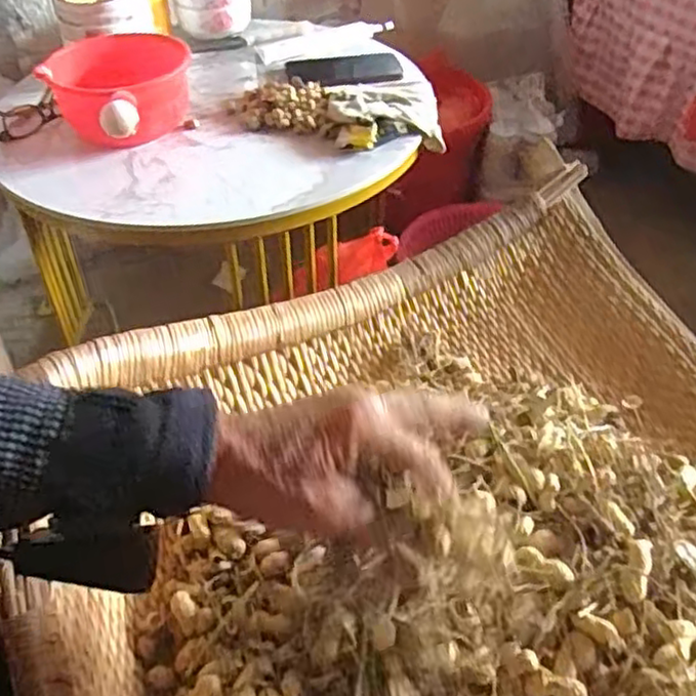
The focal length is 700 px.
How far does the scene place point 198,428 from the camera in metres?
0.355

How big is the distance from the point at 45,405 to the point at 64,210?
44.0 centimetres

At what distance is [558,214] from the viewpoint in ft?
2.587

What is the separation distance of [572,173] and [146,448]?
626 mm

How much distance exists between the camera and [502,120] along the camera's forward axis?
126.4 cm

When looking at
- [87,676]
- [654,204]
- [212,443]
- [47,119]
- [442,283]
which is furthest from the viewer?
[654,204]

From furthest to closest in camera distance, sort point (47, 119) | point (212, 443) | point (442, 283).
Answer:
point (47, 119), point (442, 283), point (212, 443)

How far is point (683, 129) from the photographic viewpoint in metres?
1.297

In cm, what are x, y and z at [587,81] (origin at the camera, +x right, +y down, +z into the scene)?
(52.3, -58.8, 147.9)

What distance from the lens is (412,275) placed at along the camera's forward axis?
2.459 ft

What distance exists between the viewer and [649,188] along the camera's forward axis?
4.512 ft

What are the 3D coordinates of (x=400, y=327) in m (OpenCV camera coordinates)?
(0.054, -0.027, 0.745)

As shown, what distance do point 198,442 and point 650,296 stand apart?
55.2cm

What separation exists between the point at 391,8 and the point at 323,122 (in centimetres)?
56.1

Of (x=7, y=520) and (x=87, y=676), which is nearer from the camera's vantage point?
(x=7, y=520)

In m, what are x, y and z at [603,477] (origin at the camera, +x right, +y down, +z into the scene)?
(0.184, 0.089, 0.538)

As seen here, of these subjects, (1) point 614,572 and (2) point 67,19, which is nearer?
(1) point 614,572

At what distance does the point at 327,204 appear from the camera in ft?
2.445

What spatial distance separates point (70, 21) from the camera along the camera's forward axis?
868mm

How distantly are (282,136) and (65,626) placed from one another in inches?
22.75

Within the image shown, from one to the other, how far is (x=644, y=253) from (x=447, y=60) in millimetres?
543

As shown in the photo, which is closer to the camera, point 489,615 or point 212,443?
point 212,443

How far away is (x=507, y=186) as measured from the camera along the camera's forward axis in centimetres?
129.3
